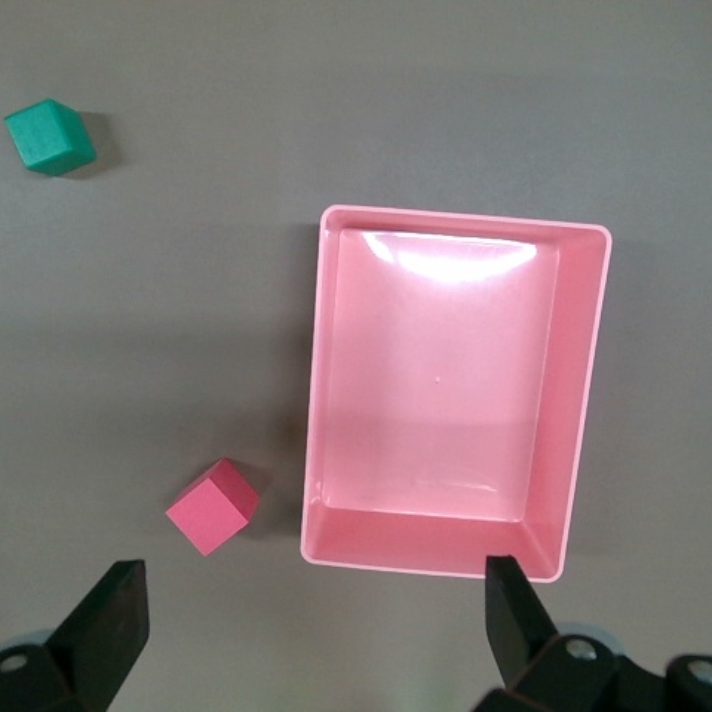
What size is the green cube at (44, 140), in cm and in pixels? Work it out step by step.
True size ≈ 6.4 cm
Opposite edges: (18, 152), (82, 124)
Size in the image = sqrt((82 - 18)^2 + (152 - 124)^2) = 70 px
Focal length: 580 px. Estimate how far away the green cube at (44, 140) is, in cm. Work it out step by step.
Depth = focal length * true size / size in the image = 580 * 6.4 / 70 = 53.0 cm
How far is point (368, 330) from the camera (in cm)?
58.6
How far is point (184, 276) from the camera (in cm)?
58.5
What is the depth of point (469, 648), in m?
0.646
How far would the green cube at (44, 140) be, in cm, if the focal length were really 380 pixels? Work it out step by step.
Depth = focal length * true size / size in the image = 380 * 6.4 / 70 = 34.7 cm
